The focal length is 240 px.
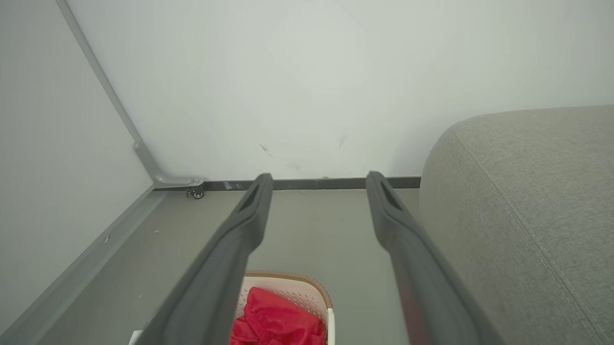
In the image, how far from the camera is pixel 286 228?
786 millimetres

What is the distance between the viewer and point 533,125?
0.356 metres

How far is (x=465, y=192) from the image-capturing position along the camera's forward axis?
0.360m

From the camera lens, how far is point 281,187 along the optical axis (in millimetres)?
918

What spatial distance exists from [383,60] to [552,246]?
0.529 meters

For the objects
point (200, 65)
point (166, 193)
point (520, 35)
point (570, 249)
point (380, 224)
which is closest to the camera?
point (380, 224)

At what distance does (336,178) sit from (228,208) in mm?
422

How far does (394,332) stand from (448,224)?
273 mm

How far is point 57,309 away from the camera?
2.031 ft

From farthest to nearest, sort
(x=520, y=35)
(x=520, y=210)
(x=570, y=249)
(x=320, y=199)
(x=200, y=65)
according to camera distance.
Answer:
(x=320, y=199), (x=200, y=65), (x=520, y=35), (x=520, y=210), (x=570, y=249)

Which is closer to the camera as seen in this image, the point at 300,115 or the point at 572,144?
the point at 572,144

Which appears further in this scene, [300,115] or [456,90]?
[300,115]

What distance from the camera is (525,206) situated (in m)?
0.270

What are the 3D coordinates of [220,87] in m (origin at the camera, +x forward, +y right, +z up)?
(0.722, -0.267, 0.311)

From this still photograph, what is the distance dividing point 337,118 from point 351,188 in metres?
0.268

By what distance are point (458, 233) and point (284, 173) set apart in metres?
0.622

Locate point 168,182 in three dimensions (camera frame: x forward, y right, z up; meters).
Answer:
(0.958, -0.566, 0.032)

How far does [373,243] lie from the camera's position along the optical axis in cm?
69.0

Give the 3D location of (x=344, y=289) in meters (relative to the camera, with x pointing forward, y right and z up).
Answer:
(0.594, 0.089, -0.249)

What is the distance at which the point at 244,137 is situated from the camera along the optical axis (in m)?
0.816

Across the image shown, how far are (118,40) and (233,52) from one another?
1.237 feet

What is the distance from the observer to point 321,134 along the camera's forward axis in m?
0.755

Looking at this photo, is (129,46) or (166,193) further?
(166,193)
